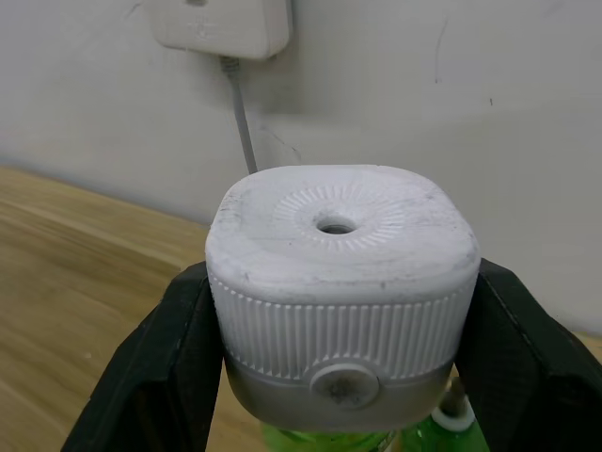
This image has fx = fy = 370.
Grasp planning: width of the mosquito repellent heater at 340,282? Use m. 0.050 m
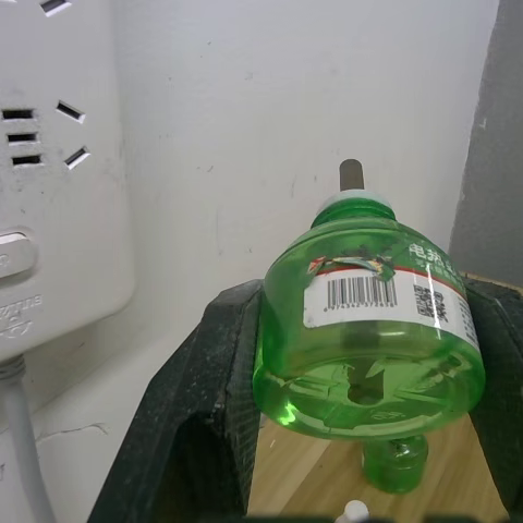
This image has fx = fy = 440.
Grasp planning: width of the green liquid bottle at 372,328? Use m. 0.045 m
